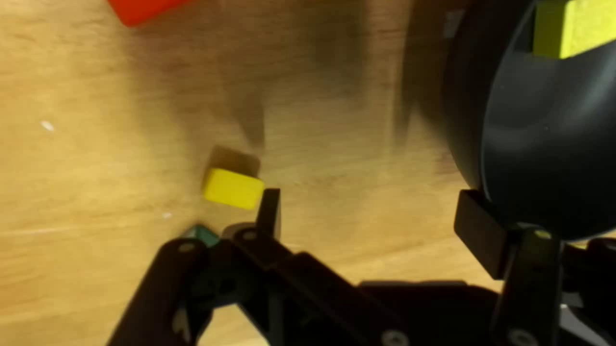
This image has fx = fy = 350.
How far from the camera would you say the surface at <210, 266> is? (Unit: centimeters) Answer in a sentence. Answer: The depth of the surface at <210, 266> is 10.9 centimeters.
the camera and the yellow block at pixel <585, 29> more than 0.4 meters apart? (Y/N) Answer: N
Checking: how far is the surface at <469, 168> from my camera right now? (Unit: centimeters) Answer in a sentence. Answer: Looking through the camera, the surface at <469, 168> is about 15.4 centimeters away.
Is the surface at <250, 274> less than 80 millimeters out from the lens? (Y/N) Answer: N
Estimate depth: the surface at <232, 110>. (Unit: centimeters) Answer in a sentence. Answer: The range from the camera to the surface at <232, 110> is 18.8 centimeters.
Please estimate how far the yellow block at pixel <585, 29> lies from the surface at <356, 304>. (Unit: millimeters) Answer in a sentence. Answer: The actual distance between the yellow block at pixel <585, 29> and the surface at <356, 304> is close to 165 millimeters.
